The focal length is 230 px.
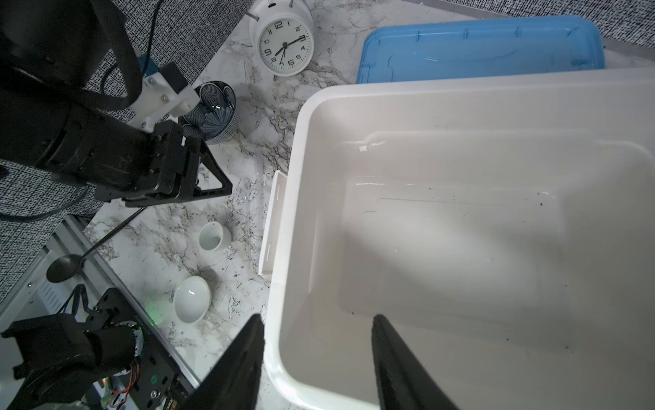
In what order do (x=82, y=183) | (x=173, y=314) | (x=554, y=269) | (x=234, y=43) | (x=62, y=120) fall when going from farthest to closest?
(x=234, y=43) > (x=173, y=314) > (x=554, y=269) > (x=82, y=183) > (x=62, y=120)

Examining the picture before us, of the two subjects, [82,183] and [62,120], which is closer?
[62,120]

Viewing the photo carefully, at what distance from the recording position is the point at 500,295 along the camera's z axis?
0.297 m

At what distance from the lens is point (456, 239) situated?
0.322 m

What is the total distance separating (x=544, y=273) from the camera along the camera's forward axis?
0.967 ft

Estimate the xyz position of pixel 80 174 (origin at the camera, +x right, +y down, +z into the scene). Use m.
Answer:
(-0.196, -0.023, 0.173)

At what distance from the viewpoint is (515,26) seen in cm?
37.4

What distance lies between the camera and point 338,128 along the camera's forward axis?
0.800 feet

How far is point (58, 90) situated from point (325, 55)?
0.400 metres

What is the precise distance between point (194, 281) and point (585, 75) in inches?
19.01

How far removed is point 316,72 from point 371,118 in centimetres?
26.8

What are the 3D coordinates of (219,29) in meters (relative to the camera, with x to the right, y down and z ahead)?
(-0.273, -0.414, 0.554)

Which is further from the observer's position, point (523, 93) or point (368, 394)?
point (523, 93)

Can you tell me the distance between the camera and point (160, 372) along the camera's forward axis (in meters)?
0.343

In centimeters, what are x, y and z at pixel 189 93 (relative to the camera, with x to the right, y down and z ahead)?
(-16.1, -12.2, 25.7)

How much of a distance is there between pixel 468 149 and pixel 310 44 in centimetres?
30.8

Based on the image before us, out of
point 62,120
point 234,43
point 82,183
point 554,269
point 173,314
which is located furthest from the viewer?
point 234,43

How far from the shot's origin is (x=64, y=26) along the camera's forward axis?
13.0cm

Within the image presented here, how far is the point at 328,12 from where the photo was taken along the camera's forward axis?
468 millimetres

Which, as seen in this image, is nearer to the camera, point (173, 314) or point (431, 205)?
point (431, 205)

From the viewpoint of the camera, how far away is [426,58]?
1.287 feet

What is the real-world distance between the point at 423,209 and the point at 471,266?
89 mm

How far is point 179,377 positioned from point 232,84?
0.494 metres
